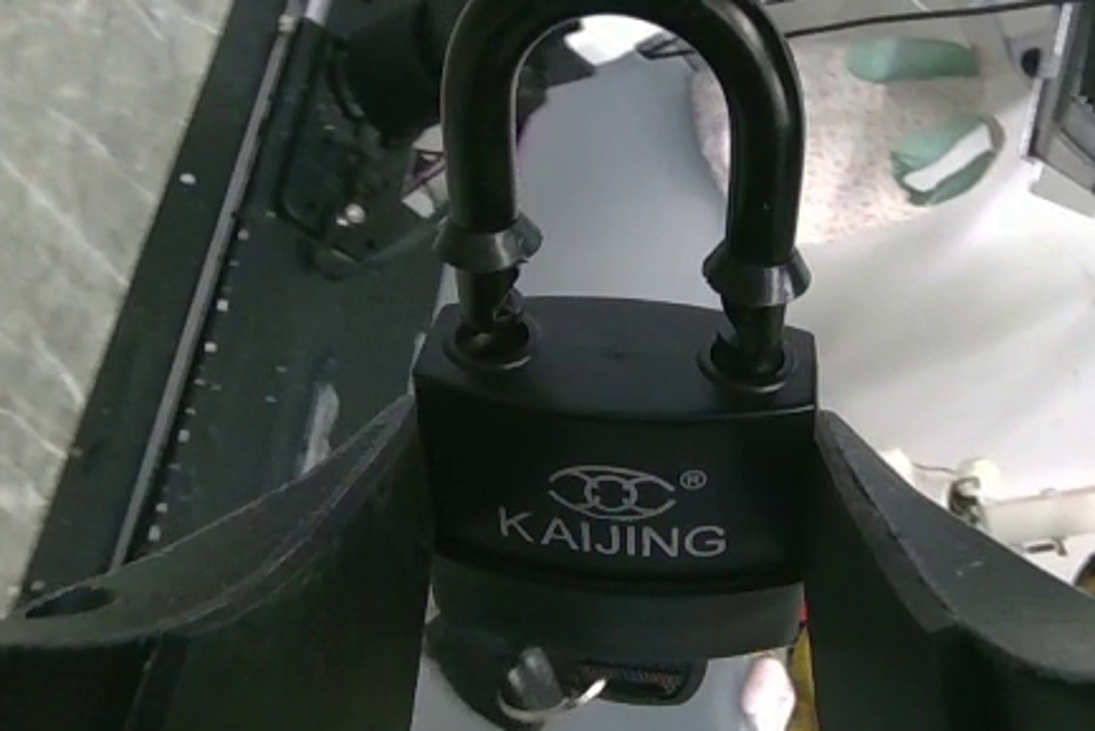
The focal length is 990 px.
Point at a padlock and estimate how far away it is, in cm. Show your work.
Pixel: (625, 456)
Edge pixels: (452, 306), (801, 291)
Size in pixels = sqrt((801 - 452)^2 + (306 - 291)^2) = 349 px
Actual size: about 4.4 cm
Depth = focal length * actual size / size in pixels = 990 * 4.4 / 349 = 12.5 cm
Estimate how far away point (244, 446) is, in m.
0.43
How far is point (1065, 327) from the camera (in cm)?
149.8
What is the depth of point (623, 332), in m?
0.13
